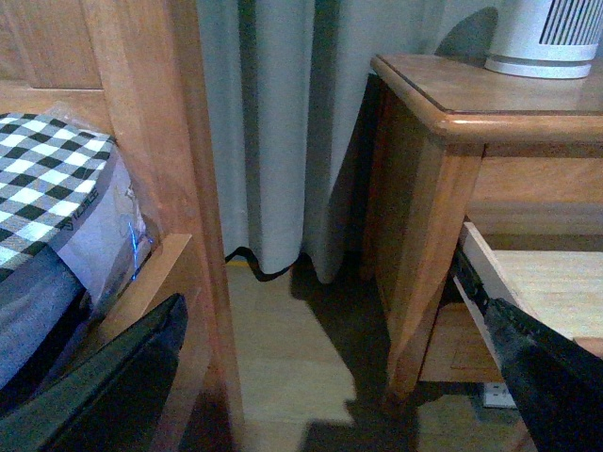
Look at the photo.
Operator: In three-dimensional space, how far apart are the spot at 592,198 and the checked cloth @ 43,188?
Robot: 47.4 cm
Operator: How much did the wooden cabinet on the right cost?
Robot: Can't tell from the photo
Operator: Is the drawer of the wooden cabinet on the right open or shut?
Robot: Open
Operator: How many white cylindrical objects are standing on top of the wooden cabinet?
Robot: There is one white cylindrical object on top of the cabinet.
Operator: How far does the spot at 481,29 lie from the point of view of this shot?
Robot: 66.0 cm
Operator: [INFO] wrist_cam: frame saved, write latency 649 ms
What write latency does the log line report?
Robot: The log line reports a write latency of 649 ms.
